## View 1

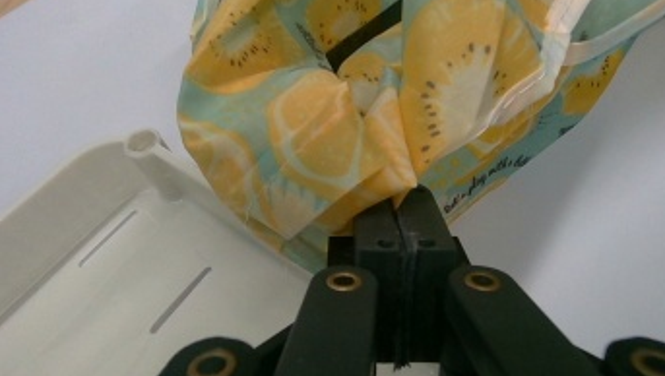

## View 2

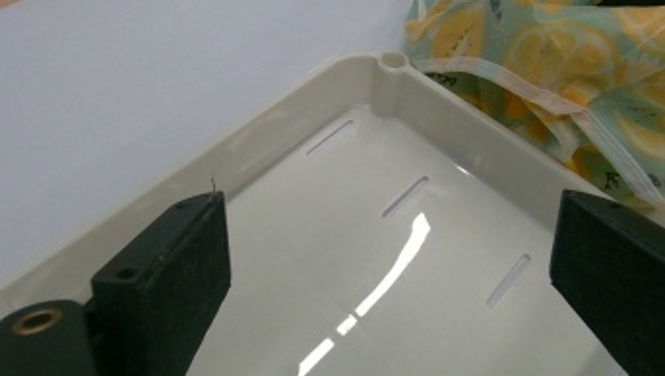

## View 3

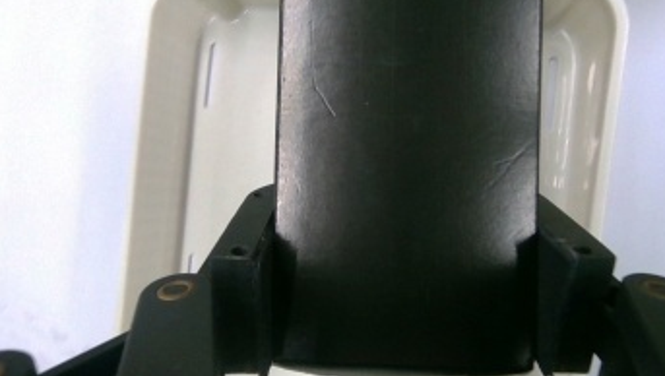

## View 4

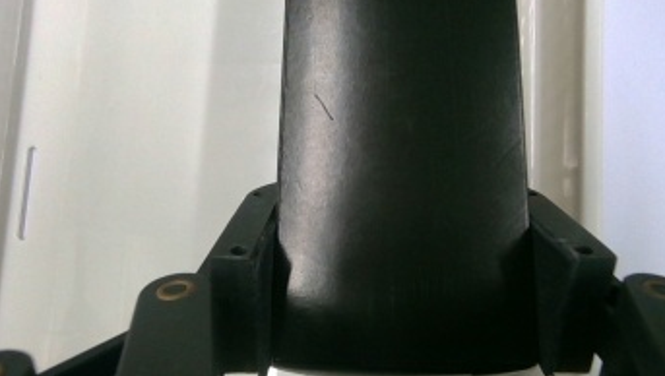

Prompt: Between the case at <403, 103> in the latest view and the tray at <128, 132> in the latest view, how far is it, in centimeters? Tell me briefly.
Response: Estimated: 11.9 centimeters.

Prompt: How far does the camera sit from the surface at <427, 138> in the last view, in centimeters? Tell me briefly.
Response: Roughly 8.2 centimeters.

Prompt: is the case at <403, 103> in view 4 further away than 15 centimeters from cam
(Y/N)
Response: N

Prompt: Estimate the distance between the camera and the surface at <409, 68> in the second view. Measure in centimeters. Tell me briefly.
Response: About 21.8 centimeters.

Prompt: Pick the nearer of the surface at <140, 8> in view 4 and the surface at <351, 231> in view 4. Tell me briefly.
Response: The surface at <351, 231> in view 4 is nearer.

